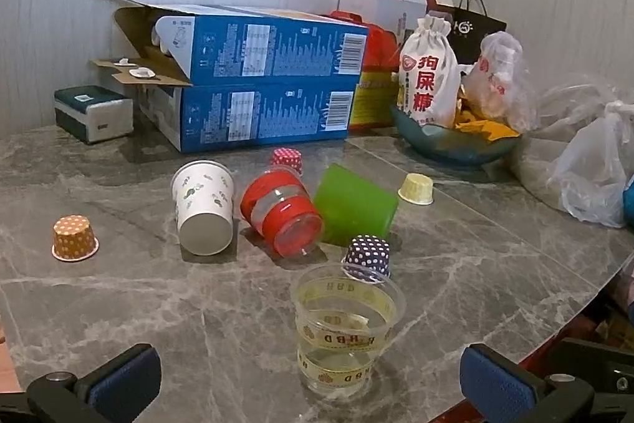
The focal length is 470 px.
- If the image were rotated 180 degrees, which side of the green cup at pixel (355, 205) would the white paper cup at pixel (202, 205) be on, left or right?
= right
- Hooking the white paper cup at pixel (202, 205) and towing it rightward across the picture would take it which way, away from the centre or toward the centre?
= toward the centre
